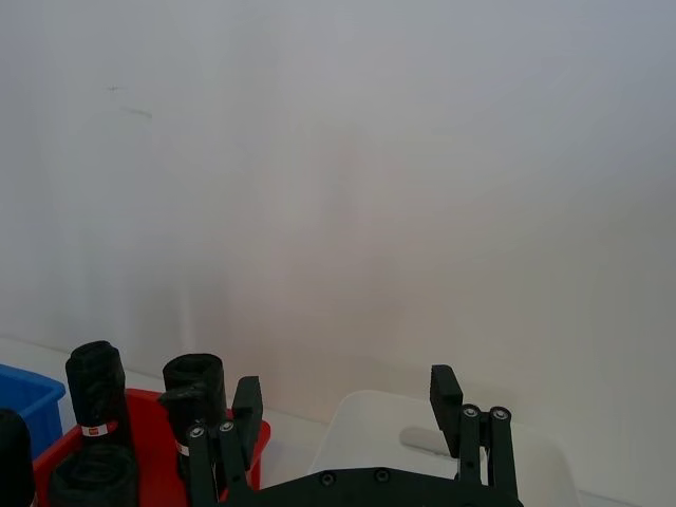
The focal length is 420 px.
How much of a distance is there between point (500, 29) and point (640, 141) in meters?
0.144

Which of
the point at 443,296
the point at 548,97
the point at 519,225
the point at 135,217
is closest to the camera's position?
the point at 548,97

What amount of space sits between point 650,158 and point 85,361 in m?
0.491

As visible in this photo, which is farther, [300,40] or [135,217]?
[135,217]

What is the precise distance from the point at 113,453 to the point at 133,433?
22.1 cm

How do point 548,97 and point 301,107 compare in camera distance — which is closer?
point 548,97

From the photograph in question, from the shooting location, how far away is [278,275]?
18.42 inches

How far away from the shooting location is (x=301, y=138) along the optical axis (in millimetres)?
409

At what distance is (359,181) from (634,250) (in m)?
0.250

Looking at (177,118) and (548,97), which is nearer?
(548,97)

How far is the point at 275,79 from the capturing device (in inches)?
15.65

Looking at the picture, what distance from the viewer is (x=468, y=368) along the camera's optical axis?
0.438 m

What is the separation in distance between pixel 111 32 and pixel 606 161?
491mm

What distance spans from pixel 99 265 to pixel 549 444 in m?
0.546

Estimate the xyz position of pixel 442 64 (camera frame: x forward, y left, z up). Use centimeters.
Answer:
(35.3, -9.0, 16.2)

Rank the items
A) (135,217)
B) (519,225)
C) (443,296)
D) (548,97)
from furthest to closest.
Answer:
(135,217)
(443,296)
(519,225)
(548,97)

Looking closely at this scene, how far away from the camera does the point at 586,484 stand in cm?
44.4

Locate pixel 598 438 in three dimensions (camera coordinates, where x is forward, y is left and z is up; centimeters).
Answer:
(42.2, -26.9, -18.9)

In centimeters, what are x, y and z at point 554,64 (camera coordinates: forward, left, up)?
(32.9, -17.4, 15.1)

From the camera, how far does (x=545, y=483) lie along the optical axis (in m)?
0.350

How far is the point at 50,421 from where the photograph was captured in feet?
1.413

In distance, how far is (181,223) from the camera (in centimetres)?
48.2

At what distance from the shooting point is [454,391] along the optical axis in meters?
0.147
